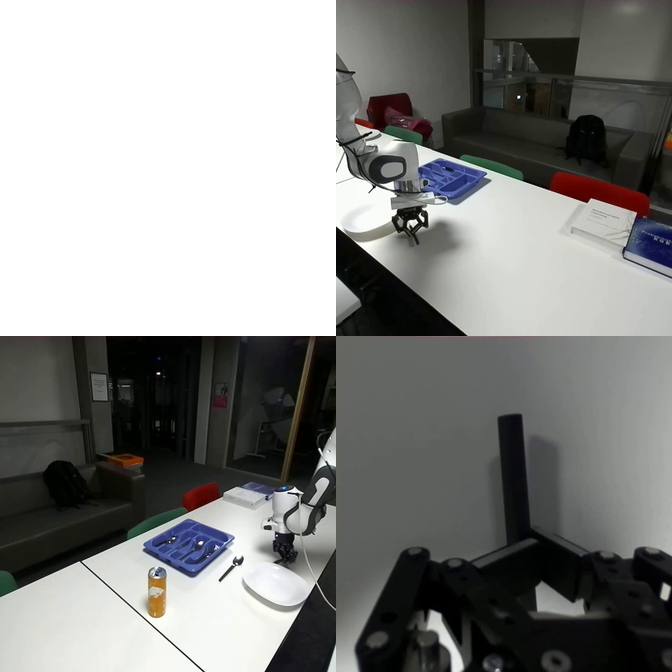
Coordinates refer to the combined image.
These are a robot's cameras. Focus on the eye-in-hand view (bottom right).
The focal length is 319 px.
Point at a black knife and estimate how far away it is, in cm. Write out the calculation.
Position in the image: (515, 472)
Edges: (501, 480), (526, 478)
Apparent size = sqrt((526 - 501)^2 + (480 - 478)^2) = 25 px
Real size ≈ 1.2 cm
Depth = focal length * real size / apparent size = 319 * 1.2 / 25 = 15.3 cm
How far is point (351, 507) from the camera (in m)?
0.158
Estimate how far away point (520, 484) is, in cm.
15.1
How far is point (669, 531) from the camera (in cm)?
16.9
